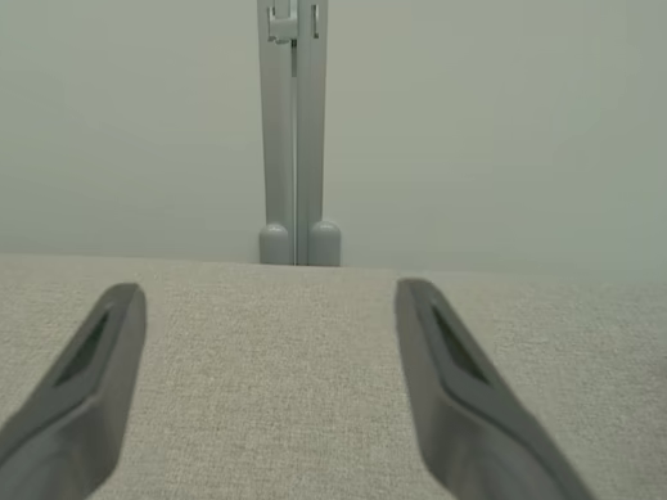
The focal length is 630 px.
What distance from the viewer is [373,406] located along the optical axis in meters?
0.325

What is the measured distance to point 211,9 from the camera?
2.153 ft

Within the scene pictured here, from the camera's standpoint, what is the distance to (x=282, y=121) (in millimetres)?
719

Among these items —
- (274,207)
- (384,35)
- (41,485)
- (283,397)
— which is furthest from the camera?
(274,207)

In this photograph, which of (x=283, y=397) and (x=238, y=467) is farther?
(x=283, y=397)

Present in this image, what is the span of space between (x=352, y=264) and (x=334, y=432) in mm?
514

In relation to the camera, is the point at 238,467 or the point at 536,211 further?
the point at 536,211

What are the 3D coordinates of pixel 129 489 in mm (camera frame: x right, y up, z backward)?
(-90, -106, -270)

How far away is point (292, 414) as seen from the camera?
31.6 cm

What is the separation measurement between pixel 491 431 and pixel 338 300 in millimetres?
341

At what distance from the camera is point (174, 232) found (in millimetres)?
783

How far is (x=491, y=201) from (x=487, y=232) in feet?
0.132

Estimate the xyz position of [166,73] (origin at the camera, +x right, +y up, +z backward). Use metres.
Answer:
(-0.184, 0.196, -0.687)

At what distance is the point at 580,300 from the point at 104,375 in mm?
397

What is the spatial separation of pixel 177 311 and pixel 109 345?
1.030ft

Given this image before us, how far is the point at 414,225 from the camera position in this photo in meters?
0.790

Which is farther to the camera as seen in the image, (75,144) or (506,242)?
(506,242)

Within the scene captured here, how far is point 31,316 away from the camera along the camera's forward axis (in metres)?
0.384

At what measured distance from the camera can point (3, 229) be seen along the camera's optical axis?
2.542ft

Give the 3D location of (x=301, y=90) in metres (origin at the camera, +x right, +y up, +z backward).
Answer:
(-0.035, 0.177, -0.707)

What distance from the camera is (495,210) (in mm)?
779

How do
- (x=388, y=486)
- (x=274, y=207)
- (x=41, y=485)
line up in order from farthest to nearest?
(x=274, y=207) → (x=388, y=486) → (x=41, y=485)

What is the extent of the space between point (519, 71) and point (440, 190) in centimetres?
15.5
